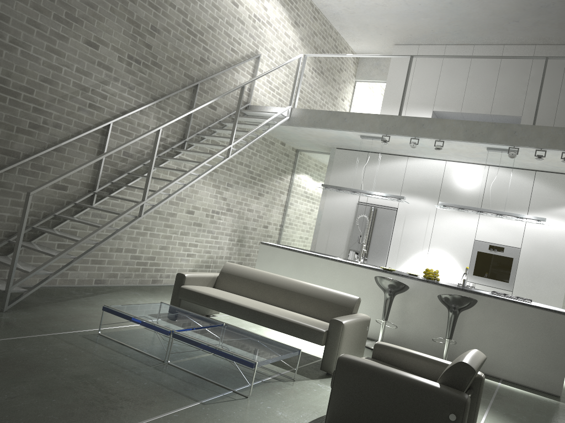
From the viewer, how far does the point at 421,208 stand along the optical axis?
8.58 m

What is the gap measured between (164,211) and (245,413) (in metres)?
4.58

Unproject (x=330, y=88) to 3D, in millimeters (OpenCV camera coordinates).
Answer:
(1127, -2912, 11555)

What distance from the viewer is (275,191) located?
33.3 ft

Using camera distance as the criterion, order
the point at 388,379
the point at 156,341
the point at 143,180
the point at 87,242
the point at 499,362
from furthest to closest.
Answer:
the point at 143,180 > the point at 499,362 > the point at 87,242 > the point at 156,341 > the point at 388,379

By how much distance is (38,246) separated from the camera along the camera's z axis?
5.30 metres

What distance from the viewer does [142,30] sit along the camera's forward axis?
6.47 meters

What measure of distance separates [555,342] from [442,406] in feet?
12.1

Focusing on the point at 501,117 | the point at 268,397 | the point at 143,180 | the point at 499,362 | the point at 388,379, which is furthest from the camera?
the point at 501,117

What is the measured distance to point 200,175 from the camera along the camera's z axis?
21.6 ft

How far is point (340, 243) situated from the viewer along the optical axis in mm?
9212

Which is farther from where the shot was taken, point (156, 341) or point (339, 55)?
point (339, 55)

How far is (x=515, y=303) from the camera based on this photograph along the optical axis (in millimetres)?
6014

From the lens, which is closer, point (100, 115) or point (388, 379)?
point (388, 379)

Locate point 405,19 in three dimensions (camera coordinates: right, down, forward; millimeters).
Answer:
(2533, -3978, 10094)

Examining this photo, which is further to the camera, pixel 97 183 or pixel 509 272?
pixel 509 272

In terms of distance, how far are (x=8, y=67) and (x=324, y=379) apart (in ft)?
14.6

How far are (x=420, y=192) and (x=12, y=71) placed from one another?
21.1 ft

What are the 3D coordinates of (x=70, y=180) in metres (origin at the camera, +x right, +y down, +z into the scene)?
(-2.56, -0.38, 5.90)

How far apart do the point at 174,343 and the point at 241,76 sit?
17.4ft

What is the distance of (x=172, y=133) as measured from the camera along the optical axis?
727cm

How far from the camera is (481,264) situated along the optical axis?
8008 mm

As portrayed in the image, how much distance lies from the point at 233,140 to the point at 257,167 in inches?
93.8
